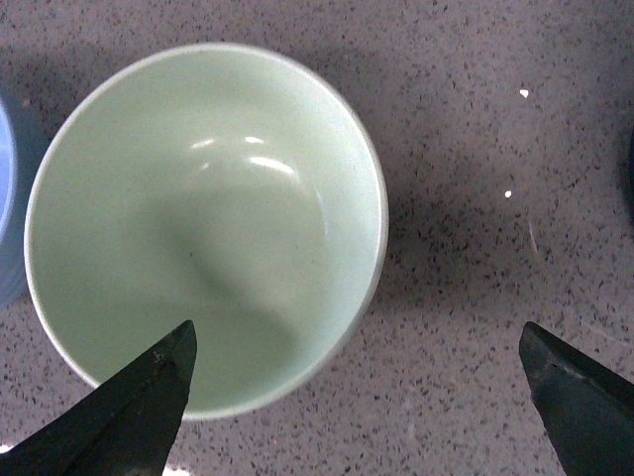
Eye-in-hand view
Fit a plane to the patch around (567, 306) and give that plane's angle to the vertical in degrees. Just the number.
90
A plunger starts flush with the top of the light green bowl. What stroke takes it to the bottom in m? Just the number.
0.06
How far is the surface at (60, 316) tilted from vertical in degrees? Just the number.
22
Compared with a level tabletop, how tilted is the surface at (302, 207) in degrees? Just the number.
3
